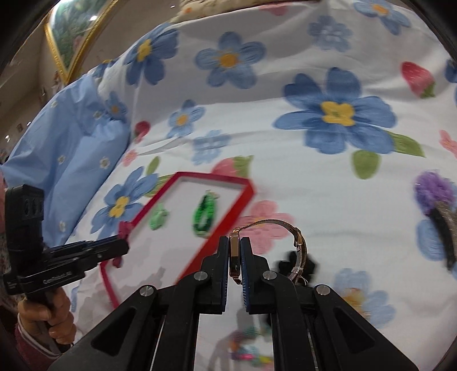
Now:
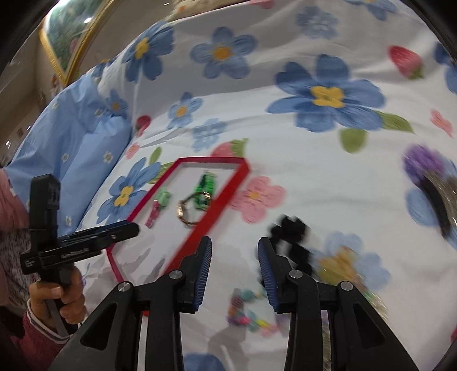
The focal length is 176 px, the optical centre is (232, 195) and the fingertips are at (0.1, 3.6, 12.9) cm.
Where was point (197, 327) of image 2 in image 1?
[196, 358]
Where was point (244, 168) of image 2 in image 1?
[248, 191]
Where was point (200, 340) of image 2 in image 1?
out of view
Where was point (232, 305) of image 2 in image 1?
[235, 340]
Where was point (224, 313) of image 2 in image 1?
[226, 347]
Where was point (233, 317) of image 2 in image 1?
[234, 352]
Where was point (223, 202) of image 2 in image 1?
[225, 228]
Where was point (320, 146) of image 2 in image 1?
[330, 169]
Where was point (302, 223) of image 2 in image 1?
[311, 258]
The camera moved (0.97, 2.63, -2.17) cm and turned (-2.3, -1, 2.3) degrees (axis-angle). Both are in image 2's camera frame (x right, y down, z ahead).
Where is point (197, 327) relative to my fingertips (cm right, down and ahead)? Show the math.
Match in image 1: (196, 358)
Lens distortion: too large to triangulate
Depth ≈ 15.7 cm
Right of the camera ≈ -4.0 cm
Down from the camera ≈ 15.1 cm
Offset = (right, down, depth) − fingertips = (-4.0, 15.1, 15.7) − (0.1, 3.6, 12.9) = (-4.1, 11.5, 2.8) cm
If I closed now, would that point be between the fingertips? no
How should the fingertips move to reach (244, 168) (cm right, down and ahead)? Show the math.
Match in image 1: (248, 191)
Lens distortion: small
Without the rotation = (248, 191) rotated by (2.3, 1, -2.3) degrees = (251, 183)
Parallax in y = 183 − 168 = 15 px
Pixels from centre = 183 − 195 = -12 px
Depth = (focal length × move down − pixels from centre × move ahead) / parallax = (176 × 2.63 − (-12) × (-2.17)) / 15 = (462.88 − 26.04) / 15 = 436.84 / 15 = 29.1 cm
Right of the camera = (x − centre x) × depth / focal length = (244 − 232) × 29.1 / 176 = 2.0 cm
Down from the camera = (y − centre y) × depth / focal length = (168 − 195) × 29.1 / 176 = -4.5 cm
Offset = (right, down, depth) − fingertips = (2.0, -4.5, 29.1) − (0.1, 3.6, 12.9) = (1.9, -8.1, 16.2) cm
If I closed now, would that point be between the fingertips? no
